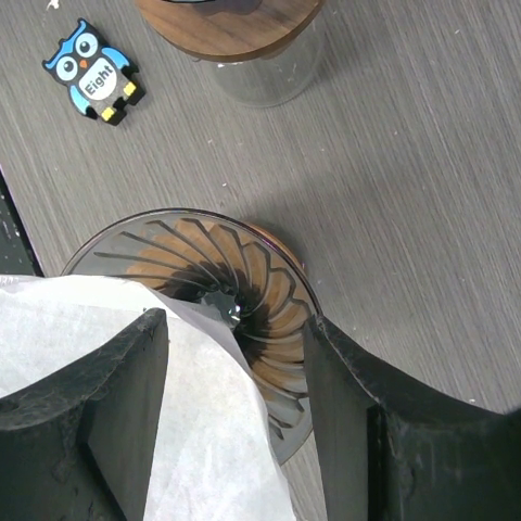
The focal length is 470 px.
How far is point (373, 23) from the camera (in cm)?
33.3
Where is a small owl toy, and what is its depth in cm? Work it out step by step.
Location: (88, 65)
Edge pixels: (59, 44), (125, 106)
Size in pixels = √((125 - 59)² + (106 - 44)²) = 91 px
Real size ≈ 6.7 cm
Depth = focal length · real size / size in pixels = 470 · 6.7 / 91 = 34.6 cm
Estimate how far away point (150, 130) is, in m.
0.368
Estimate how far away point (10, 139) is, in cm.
38.7
